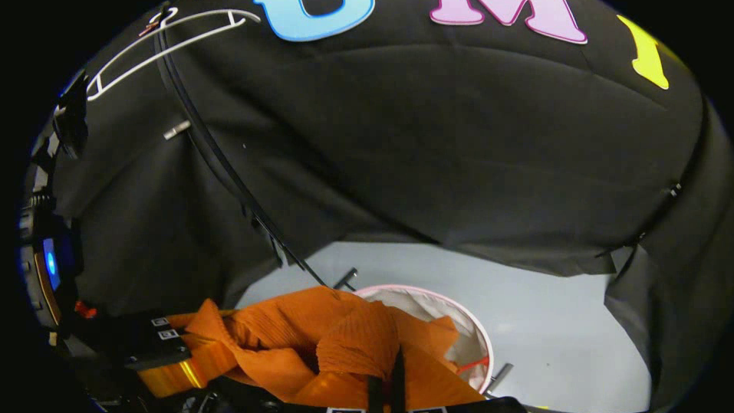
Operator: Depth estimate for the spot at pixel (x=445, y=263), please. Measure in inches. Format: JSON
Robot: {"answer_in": 42.1}
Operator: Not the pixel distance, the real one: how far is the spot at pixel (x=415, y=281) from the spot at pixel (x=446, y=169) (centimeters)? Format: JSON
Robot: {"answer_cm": 63.8}
